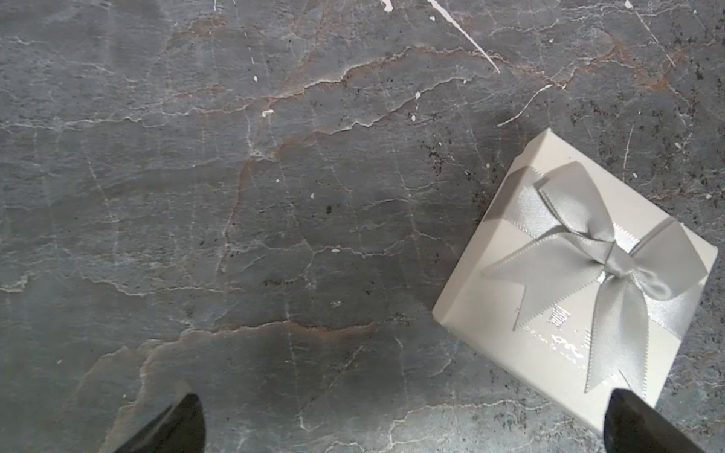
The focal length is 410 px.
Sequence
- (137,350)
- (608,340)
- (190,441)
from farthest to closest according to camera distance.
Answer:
(137,350), (608,340), (190,441)

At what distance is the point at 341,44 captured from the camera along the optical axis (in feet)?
0.563

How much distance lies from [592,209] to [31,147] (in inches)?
8.08

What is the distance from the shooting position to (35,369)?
15.8cm

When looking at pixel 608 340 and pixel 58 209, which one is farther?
pixel 58 209

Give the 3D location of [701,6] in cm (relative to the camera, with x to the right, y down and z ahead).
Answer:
(17.1, -10.4, 17.9)

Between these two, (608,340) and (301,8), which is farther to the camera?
(301,8)

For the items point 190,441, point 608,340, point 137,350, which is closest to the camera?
point 190,441

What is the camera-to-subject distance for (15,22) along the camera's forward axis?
168mm

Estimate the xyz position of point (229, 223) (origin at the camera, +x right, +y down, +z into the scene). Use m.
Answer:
(-0.050, -0.002, 0.164)

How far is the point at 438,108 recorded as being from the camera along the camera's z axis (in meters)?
0.170

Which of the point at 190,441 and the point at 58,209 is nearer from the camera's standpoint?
the point at 190,441

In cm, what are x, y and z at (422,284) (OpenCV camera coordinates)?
(2.5, 2.1, 16.4)

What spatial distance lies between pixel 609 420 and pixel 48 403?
0.579ft

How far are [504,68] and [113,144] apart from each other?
0.536 feet

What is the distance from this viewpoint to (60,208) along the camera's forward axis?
0.163 meters

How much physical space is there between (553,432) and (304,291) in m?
0.111

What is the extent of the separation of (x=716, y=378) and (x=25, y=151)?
0.289m

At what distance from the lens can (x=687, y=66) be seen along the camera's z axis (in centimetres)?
17.6

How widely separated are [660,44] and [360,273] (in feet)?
0.577

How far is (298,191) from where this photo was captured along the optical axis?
6.52 inches

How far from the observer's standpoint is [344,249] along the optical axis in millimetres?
164

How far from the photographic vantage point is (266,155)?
0.546 feet
